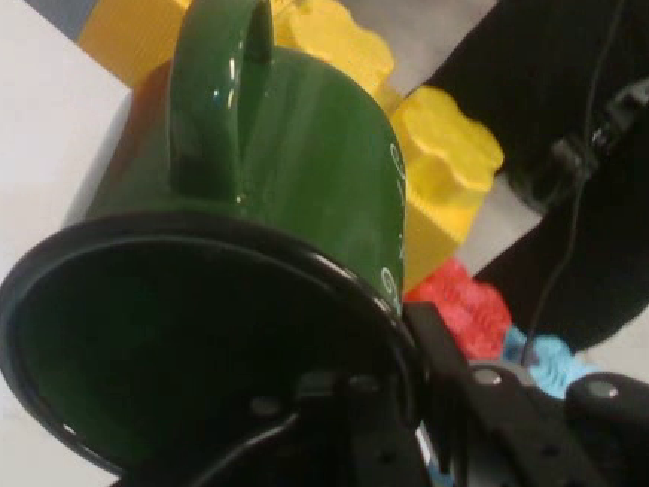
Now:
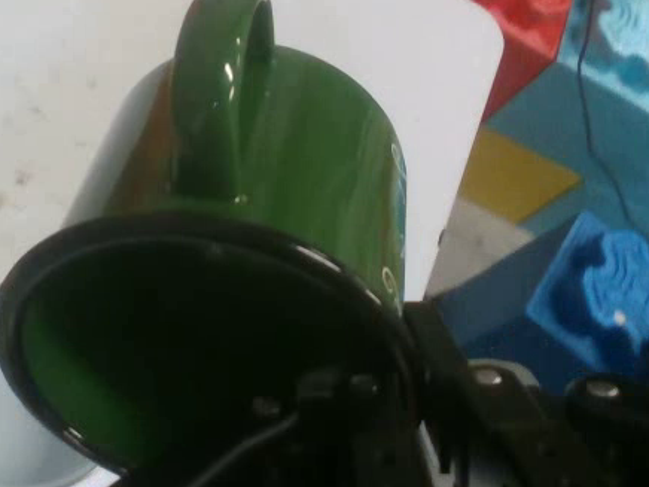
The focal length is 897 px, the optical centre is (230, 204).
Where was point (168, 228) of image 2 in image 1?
moved
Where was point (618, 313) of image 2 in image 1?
out of view
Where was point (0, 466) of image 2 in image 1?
out of view
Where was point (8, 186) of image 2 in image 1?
out of view
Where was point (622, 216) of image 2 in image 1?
out of view
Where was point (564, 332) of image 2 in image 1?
out of view
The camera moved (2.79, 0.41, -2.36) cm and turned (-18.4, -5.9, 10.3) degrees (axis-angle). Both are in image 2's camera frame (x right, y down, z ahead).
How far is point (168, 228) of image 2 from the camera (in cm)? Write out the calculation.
In image 1: it moved, so can't triangulate
Depth by eye: about 14.6 cm
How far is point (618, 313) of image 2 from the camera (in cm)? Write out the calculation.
In image 1: out of view, so can't triangulate
Depth by eye: about 85.0 cm
